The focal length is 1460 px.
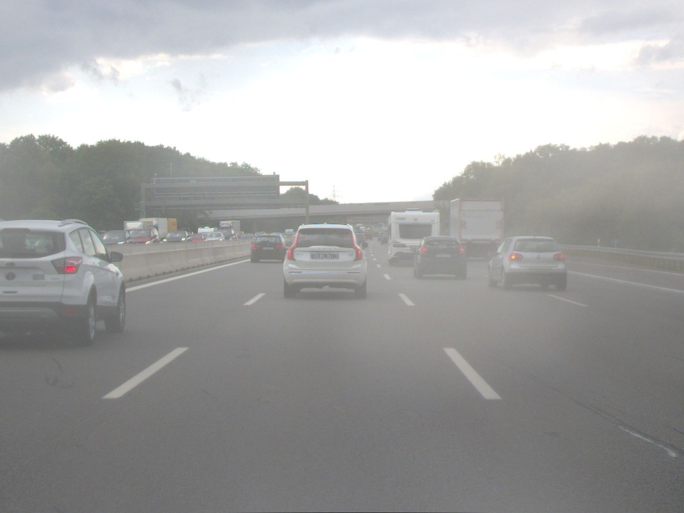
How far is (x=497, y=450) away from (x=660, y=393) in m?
4.59

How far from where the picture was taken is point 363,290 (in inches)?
1280

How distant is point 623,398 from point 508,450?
3666 millimetres

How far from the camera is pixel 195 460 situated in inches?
385

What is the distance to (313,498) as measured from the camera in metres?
8.42

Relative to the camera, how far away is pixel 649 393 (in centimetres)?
1434

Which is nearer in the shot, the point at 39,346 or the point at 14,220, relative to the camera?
the point at 14,220

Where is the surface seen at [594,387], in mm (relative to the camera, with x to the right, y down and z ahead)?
(2540, 1305, 14725)

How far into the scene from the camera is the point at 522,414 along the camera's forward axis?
12.3 meters

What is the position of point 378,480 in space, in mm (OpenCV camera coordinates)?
(228, 1389, 9150)

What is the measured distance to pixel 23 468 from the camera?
9476 mm

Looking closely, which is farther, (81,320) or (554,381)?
(81,320)

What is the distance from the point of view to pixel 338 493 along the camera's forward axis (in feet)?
28.4

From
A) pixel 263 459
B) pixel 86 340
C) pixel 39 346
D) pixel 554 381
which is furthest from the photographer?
pixel 39 346

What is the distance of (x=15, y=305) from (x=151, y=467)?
804cm

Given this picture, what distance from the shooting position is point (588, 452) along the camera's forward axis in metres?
10.4

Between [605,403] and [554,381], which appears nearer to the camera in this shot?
[605,403]

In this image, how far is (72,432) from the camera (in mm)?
11044

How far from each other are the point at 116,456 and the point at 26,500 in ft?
5.78

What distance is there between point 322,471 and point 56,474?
168 cm

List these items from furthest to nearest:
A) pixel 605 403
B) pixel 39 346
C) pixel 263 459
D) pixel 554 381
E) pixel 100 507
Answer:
pixel 39 346 → pixel 554 381 → pixel 605 403 → pixel 263 459 → pixel 100 507

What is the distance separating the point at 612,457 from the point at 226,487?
9.29 feet

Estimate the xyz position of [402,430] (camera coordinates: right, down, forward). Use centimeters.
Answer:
(48, 135, 1147)
